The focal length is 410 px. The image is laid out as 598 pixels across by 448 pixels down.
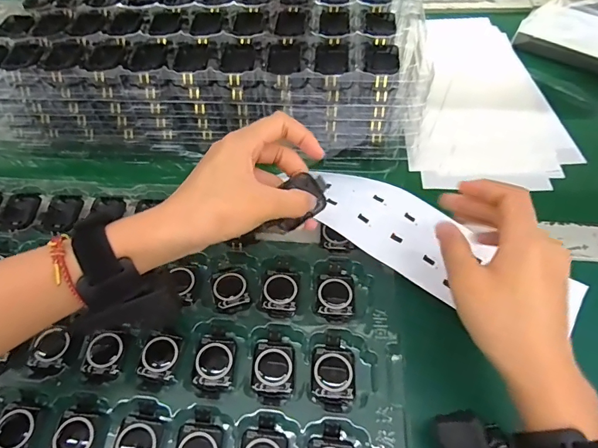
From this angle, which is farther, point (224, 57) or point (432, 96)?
point (432, 96)

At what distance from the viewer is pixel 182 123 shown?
1.425 feet

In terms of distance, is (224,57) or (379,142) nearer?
(224,57)

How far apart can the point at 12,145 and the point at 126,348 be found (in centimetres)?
31.2

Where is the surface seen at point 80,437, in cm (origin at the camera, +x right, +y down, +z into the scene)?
(-16.0, 15.6, 28.9)

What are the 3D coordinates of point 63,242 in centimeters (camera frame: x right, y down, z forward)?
(-14.4, 1.1, 23.8)

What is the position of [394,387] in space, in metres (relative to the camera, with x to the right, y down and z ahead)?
(0.070, 0.121, 0.310)

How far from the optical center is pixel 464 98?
519 millimetres

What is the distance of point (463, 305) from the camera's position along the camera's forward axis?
0.266 meters

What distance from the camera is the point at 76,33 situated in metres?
0.428

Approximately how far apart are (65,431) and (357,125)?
1.213ft

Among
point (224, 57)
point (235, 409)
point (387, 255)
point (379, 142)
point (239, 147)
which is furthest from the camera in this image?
point (379, 142)

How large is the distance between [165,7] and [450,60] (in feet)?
1.217

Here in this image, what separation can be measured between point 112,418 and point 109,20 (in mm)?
412

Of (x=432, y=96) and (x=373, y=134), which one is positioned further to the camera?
(x=432, y=96)

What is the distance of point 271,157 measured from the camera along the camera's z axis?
308mm

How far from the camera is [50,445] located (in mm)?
285

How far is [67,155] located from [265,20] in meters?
0.287

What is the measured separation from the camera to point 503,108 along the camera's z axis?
0.507 meters

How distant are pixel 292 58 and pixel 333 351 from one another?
10.75 inches

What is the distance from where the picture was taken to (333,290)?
355mm

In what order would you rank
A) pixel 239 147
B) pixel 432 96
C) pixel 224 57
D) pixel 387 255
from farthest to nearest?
pixel 432 96, pixel 224 57, pixel 387 255, pixel 239 147

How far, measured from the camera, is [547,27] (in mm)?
555
